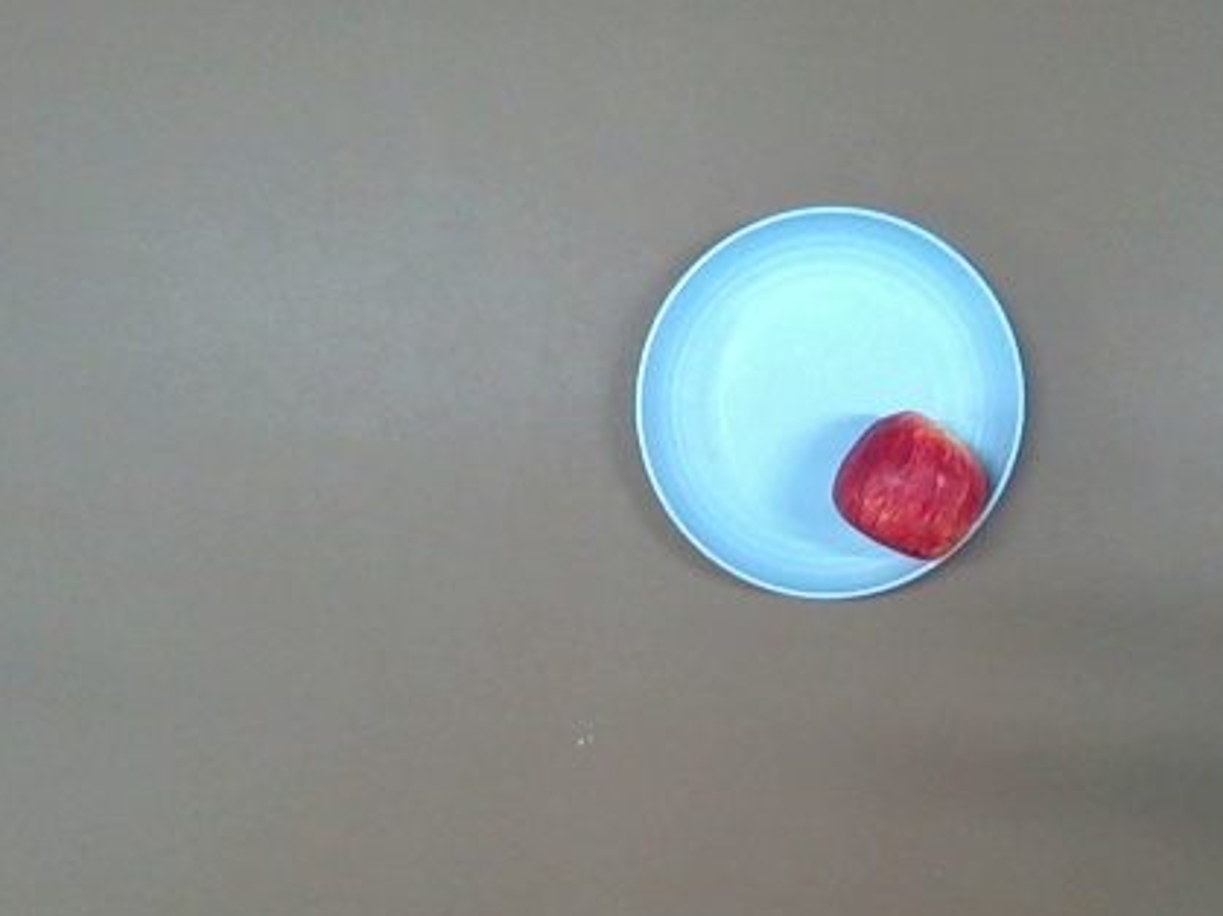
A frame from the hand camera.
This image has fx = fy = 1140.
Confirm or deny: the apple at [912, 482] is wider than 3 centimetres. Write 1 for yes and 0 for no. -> 1
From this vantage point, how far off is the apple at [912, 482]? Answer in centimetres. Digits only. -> 55.8
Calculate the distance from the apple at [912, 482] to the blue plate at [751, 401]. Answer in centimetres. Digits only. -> 10.1
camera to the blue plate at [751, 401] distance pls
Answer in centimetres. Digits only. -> 59.9
